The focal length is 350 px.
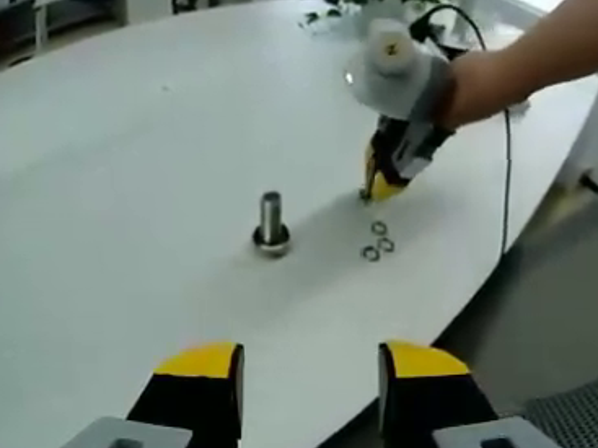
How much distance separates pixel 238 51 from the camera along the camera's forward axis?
28.62 inches

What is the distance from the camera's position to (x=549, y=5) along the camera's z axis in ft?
4.88

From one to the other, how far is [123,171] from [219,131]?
0.506ft

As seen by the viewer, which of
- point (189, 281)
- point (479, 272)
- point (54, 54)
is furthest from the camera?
point (54, 54)

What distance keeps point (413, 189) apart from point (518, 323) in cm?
21.4

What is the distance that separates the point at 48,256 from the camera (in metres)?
0.31

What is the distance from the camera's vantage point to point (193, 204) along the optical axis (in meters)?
0.38

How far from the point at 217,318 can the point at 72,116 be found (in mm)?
487

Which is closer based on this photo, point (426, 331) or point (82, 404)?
point (82, 404)

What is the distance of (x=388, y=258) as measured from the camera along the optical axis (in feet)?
1.14

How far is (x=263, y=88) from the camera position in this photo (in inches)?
23.25

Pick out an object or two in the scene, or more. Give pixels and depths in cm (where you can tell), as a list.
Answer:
- cable (509, 153)
- stud (272, 222): 31.4 cm

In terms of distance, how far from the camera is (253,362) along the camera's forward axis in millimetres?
266

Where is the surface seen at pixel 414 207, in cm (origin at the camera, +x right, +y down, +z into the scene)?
(14.0, -1.8, 40.1)

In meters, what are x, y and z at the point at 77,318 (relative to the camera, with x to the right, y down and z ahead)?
(-0.209, 0.094, 0.270)

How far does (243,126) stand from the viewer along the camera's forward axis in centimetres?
49.9

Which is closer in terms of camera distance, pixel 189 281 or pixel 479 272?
pixel 189 281

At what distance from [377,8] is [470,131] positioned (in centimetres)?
58.2
